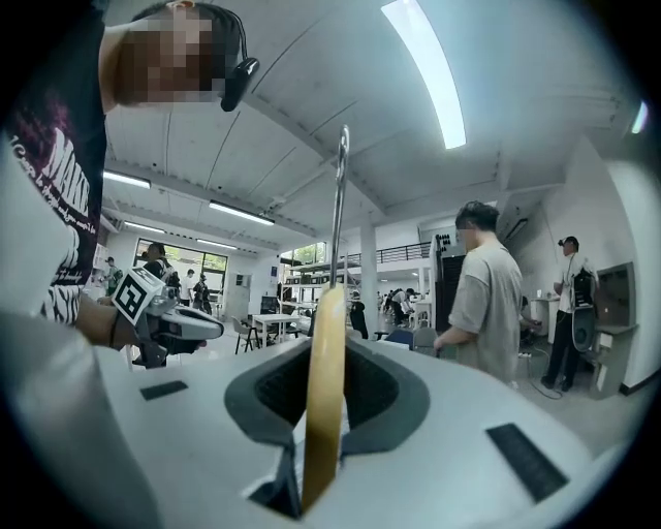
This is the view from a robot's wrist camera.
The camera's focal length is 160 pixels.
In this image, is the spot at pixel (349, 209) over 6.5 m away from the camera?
no
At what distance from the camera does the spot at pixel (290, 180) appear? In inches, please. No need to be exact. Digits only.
83
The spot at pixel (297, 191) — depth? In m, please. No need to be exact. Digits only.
2.40
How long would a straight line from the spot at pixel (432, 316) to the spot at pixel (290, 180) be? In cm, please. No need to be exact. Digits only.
427
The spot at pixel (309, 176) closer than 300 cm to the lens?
yes
